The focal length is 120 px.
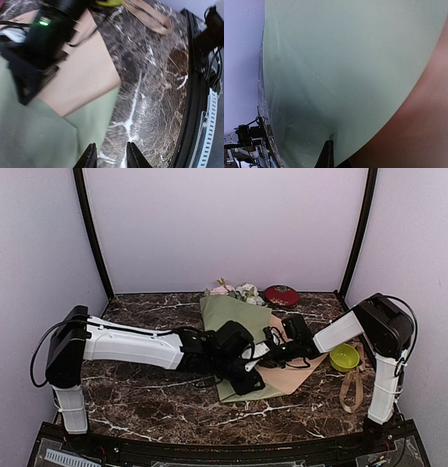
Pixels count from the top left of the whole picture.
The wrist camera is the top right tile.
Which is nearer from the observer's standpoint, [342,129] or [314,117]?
[342,129]

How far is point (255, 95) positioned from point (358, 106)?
29.70 inches

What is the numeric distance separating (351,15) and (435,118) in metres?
0.09

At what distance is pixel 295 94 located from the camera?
0.454ft

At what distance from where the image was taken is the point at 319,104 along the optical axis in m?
0.11

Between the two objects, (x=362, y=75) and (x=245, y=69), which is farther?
(x=245, y=69)

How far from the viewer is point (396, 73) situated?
60 millimetres

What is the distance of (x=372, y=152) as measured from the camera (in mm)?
69

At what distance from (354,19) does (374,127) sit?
0.07 m

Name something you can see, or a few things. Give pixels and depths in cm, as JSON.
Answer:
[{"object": "green paper", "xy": [339, 63], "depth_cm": 8.9}]

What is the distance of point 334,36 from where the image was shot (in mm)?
91

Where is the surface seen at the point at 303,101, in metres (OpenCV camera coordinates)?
(-0.032, 0.020, 0.128)

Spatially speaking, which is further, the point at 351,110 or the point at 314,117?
the point at 314,117

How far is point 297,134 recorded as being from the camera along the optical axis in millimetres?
139

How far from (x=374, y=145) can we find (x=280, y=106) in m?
0.15

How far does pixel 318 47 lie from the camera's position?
105 millimetres

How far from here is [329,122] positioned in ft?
0.33

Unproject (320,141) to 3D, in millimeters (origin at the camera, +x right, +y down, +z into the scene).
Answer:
(-12, 56, 109)
